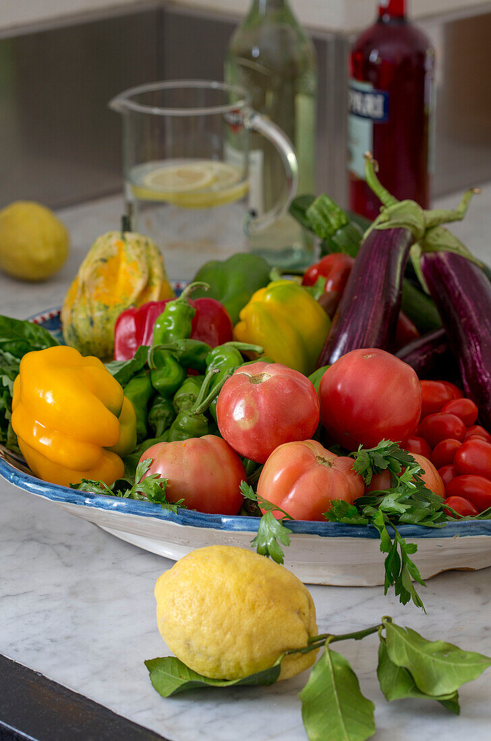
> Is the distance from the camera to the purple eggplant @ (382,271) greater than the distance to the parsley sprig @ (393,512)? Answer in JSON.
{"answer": true}
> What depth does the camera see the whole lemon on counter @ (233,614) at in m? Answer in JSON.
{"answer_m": 0.803}
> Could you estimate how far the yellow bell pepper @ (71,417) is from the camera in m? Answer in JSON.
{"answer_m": 0.954}
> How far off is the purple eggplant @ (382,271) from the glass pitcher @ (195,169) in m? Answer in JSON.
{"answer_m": 0.370}
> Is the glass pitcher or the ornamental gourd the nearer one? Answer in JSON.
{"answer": "ornamental gourd"}
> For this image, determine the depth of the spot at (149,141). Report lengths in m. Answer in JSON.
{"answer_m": 1.402}
